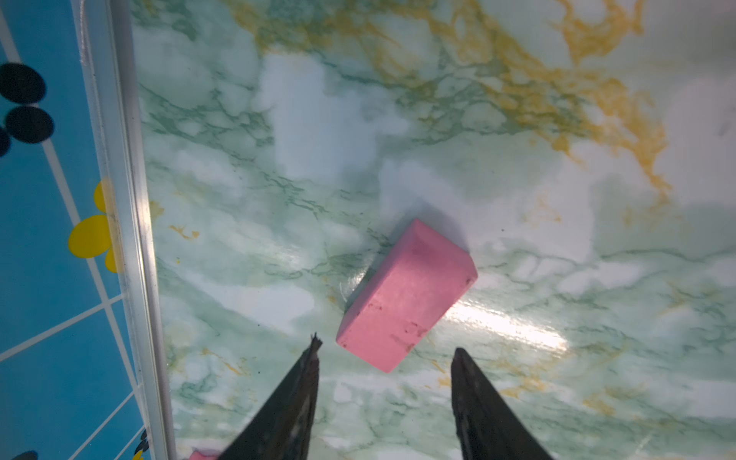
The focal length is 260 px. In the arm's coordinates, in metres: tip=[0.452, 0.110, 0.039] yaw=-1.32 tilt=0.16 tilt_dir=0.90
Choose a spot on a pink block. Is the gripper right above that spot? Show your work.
Pink block: pixel (425, 275)
Going straight down, the gripper lands at: (382, 340)
Offset right in the picture ≈ 0.016 m
Offset up in the picture ≈ 0.029 m
Picture right, in the arm's axes = (cos(yaw), sin(yaw)) = (cos(-1.32), sin(-1.32)) = (0.248, -0.969)
Picture up, in the arm's axes = (-sin(yaw), cos(yaw)) = (0.969, 0.248)
Move = offset right * picture right + offset up * picture up = 0.016 * (0.248, -0.969) + 0.029 * (0.969, 0.248) = (0.032, -0.008) m
Target = tip + move = (0.452, 0.110) + (0.032, -0.008) = (0.484, 0.102) m
Length of the move = sqrt(0.032^2 + (-0.008)^2) = 0.033 m
Lined up (within 0.02 m)? 0.033 >= 0.02, so no
